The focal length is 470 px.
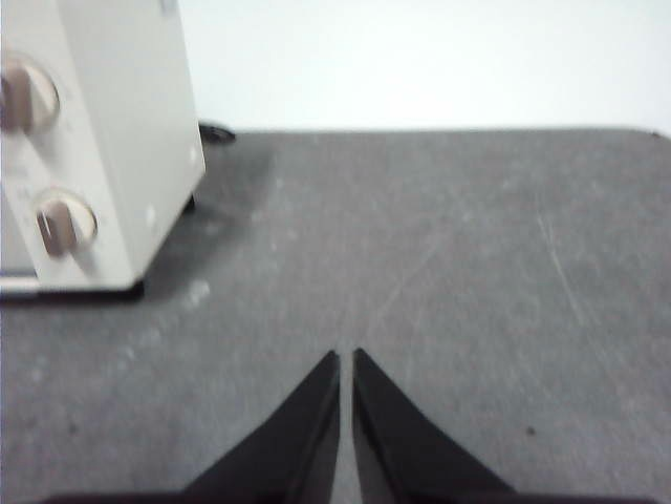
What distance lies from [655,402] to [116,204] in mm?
338

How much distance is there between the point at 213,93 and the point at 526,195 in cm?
43.8

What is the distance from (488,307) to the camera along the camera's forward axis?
0.346 metres

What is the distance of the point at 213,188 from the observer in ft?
1.723

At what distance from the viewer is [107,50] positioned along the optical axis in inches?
10.98

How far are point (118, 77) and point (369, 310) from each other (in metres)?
0.224

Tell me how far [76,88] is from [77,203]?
0.068 meters

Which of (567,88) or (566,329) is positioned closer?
(566,329)

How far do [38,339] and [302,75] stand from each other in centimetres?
47.6

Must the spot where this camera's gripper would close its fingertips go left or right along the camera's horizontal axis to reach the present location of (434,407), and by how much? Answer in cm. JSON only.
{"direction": "right", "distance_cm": 5.0}

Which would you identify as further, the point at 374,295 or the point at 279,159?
the point at 279,159

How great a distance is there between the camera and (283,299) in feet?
1.161

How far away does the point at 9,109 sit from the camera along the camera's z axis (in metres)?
0.239

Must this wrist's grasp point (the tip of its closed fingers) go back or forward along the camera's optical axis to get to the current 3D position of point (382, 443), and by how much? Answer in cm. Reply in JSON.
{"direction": "back", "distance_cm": 4.5}

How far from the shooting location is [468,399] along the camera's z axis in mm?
274

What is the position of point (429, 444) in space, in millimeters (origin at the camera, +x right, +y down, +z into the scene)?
(14, 31, 77)

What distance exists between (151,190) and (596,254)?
14.38 inches

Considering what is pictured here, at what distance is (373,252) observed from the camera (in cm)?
41.2

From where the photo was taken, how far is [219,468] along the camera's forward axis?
0.072 meters

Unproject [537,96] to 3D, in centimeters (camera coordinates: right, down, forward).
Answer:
(27.8, -22.2, 68.3)

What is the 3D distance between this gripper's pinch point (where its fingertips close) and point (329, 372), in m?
0.017

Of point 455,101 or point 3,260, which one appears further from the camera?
point 455,101

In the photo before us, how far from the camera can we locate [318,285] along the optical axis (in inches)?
14.57

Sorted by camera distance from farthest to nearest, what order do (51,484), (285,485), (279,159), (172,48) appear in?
(279,159)
(172,48)
(51,484)
(285,485)

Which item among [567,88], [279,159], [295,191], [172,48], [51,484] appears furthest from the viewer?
[567,88]

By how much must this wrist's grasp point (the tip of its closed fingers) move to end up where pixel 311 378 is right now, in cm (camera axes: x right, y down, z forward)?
(-0.8, -0.2, -1.9)

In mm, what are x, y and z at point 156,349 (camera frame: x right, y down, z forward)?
(-122, 64, 308)
